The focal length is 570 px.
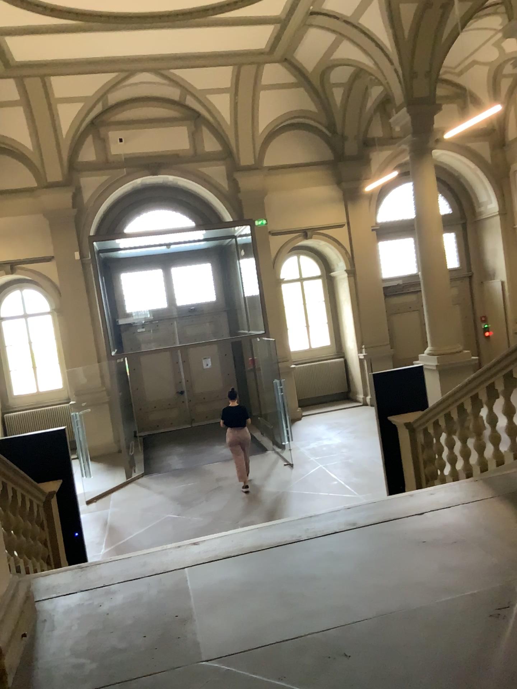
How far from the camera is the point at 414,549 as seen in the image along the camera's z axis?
3332 millimetres

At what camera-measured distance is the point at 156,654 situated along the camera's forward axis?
266 cm

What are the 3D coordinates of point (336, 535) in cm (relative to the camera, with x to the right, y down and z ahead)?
(49, 124, 369)

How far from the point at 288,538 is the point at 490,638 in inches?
59.6

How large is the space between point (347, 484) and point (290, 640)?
245 cm

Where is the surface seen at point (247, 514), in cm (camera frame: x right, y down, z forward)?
(-10, 143, 478)

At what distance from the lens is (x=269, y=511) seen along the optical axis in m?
4.74

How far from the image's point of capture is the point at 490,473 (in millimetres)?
4301

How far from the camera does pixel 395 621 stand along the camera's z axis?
8.62 feet

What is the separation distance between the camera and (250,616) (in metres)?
2.84

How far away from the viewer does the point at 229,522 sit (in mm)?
4727

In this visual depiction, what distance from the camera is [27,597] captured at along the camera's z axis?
10.0 ft

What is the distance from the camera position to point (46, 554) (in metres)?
4.27

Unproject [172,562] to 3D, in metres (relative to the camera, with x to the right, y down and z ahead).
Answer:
(-0.55, 1.38, 3.59)
